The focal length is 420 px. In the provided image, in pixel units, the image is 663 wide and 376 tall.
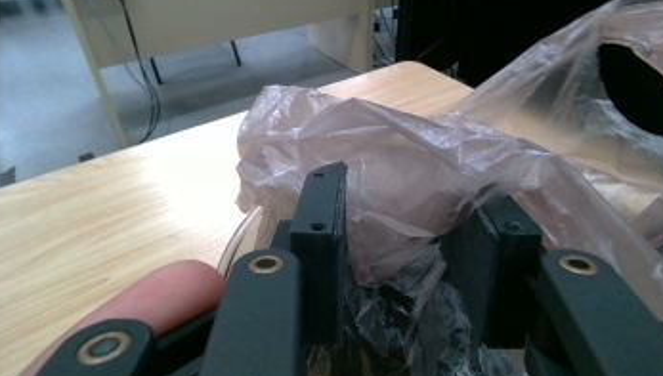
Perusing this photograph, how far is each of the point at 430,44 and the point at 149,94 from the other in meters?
1.296

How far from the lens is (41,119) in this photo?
6.041 feet

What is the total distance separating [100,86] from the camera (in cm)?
155.1

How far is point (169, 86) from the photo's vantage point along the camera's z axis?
6.708 ft

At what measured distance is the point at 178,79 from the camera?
6.915 ft

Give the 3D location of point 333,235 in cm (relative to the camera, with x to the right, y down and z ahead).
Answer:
(0.0, 0.9, 7.6)

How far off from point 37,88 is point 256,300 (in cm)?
252.8

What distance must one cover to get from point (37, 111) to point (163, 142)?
1.820 m

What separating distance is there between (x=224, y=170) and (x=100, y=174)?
0.423 feet

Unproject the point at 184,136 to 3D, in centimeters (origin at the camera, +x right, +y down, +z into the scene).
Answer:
(-17.4, -6.2, 50.0)

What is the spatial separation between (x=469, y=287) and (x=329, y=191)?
0.120 feet

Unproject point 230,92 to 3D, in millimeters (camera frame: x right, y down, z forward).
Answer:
(-479, -456, 1986)

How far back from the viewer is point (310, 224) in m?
0.078

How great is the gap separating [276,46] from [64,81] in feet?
3.605

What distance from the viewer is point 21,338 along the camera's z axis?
1.002ft

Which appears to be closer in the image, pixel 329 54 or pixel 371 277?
pixel 371 277

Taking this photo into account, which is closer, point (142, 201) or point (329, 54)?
point (142, 201)

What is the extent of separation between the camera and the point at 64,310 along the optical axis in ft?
1.055

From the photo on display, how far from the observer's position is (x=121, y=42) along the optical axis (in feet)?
4.798

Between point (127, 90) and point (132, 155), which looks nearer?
point (132, 155)

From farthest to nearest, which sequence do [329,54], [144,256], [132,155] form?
[329,54] → [132,155] → [144,256]

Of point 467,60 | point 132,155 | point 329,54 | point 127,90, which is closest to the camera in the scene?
point 132,155

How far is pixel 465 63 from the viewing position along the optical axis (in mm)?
1428
